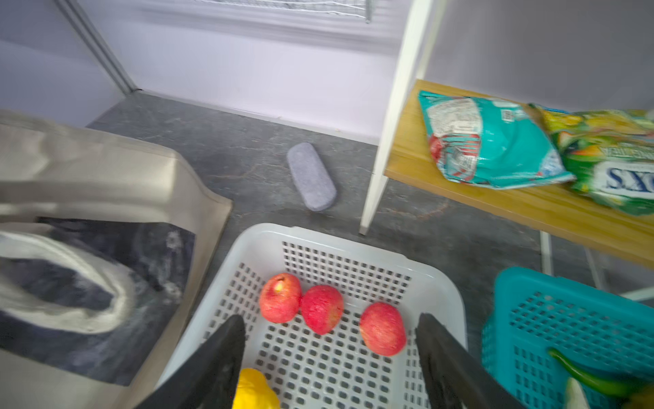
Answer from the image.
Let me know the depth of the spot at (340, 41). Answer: Around 0.433 m
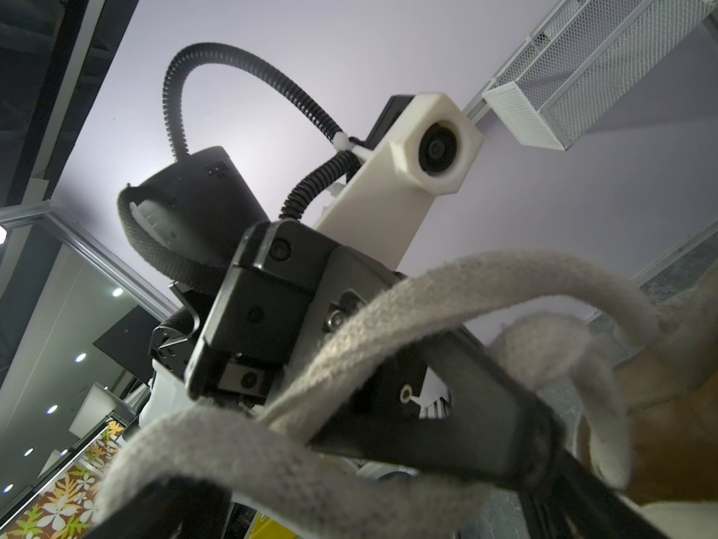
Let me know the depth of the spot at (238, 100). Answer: Around 0.550 m
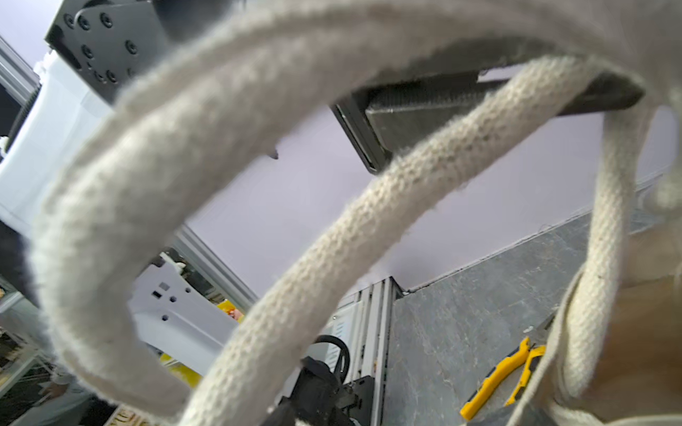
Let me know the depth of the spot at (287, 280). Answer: Around 0.079 m
